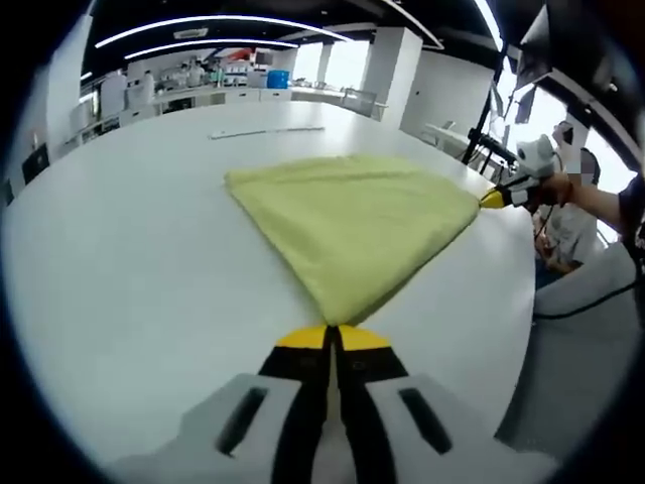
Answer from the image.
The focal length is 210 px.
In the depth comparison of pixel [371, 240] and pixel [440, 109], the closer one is pixel [371, 240].
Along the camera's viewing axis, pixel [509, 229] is 315 mm out.
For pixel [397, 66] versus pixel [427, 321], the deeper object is pixel [397, 66].
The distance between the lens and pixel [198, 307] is 120 mm.
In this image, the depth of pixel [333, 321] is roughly 126 mm.
